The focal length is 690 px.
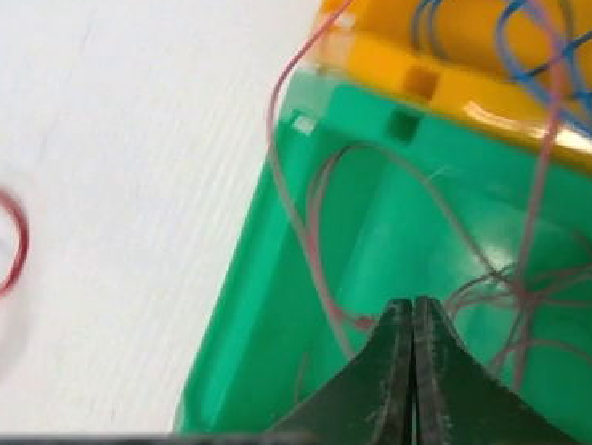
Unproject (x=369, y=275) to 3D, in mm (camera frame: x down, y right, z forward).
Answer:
(17, 25, 227)

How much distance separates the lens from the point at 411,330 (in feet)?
0.396

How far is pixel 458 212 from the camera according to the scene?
0.213 m

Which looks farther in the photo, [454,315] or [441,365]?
[454,315]

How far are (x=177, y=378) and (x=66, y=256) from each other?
69 mm

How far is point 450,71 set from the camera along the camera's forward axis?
0.454ft

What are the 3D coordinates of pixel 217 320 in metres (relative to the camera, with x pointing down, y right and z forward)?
(0.029, -0.022, 0.215)

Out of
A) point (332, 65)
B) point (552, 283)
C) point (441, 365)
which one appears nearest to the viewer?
point (441, 365)

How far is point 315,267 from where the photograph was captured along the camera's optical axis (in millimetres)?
196

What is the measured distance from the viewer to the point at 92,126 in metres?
0.289

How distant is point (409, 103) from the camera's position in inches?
5.60

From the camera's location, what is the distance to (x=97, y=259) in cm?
28.8

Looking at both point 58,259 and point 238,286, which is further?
point 58,259

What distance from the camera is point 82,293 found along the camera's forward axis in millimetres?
292

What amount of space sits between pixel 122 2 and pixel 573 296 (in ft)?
0.660

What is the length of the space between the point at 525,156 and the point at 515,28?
0.085 metres

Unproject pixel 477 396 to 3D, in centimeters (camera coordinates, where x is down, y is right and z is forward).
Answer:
(2.3, 2.4, 8.9)

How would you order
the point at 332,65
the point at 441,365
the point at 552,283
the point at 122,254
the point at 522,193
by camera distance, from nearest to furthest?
the point at 441,365 < the point at 522,193 < the point at 332,65 < the point at 552,283 < the point at 122,254

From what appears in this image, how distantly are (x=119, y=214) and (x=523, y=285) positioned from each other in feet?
0.521

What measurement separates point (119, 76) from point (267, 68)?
0.065m

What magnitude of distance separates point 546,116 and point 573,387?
105 mm

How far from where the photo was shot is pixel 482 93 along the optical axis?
0.444 ft
